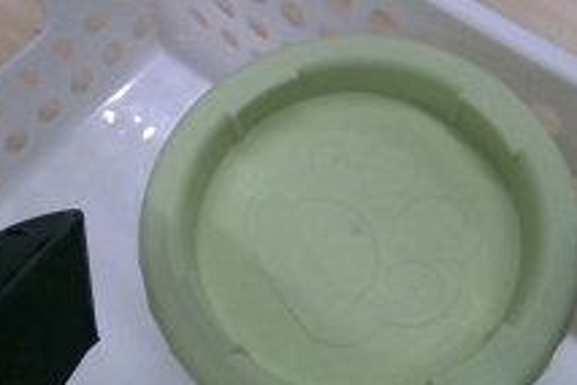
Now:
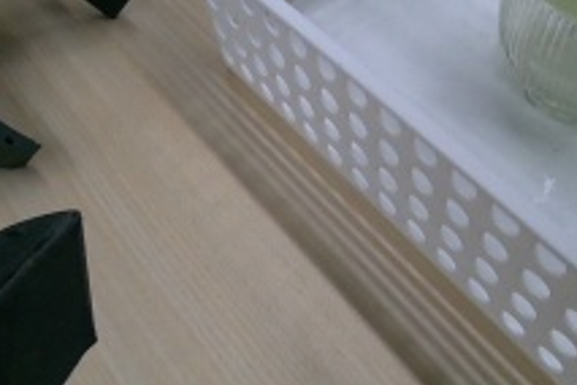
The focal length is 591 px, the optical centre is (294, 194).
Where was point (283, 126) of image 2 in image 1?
out of view
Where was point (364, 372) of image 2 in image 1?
out of view
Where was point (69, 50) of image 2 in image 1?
out of view
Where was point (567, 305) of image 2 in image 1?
out of view
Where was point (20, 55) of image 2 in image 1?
out of view
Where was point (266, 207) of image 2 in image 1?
out of view
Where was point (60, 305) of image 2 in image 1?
on the gripper
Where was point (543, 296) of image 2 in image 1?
out of view
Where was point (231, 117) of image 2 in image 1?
out of view
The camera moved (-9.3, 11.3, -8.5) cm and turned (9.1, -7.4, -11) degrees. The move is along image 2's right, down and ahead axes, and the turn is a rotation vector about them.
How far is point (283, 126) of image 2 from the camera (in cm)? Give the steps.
Same point in image 1: out of view, so can't triangulate
Estimated depth ≈ 24.9 cm
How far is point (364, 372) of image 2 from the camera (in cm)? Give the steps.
Same point in image 1: out of view, so can't triangulate
Estimated depth ≈ 19.0 cm
